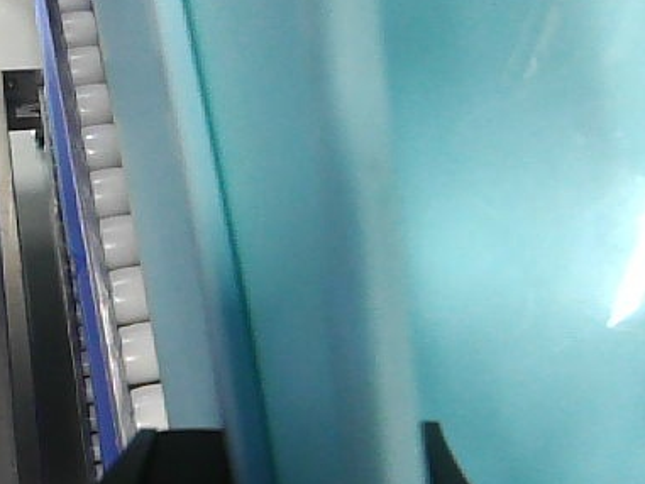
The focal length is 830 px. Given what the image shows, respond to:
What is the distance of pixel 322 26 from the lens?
6.9 centimetres

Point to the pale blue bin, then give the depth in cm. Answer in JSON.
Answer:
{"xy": [515, 209], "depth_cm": 21.9}

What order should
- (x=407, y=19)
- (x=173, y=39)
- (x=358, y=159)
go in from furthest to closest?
(x=407, y=19) → (x=173, y=39) → (x=358, y=159)

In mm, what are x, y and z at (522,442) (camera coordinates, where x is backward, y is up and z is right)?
(-221, -52, 51)

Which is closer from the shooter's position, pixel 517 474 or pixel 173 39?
pixel 173 39

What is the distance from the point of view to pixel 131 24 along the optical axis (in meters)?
0.122

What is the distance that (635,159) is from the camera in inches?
8.93

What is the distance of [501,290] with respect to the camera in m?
0.219

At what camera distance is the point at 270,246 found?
88 millimetres

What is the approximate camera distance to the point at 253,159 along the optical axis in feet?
0.291

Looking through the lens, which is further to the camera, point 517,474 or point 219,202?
point 517,474

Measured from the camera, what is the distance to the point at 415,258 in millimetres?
218

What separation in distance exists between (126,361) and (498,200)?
25.5 centimetres

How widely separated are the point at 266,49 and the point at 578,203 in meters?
0.156

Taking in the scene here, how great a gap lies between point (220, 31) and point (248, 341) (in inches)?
1.37

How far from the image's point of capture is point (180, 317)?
0.124 m

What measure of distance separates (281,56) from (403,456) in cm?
3.9

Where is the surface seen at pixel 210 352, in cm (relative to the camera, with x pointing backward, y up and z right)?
(-10.0, -1.3, -1.3)
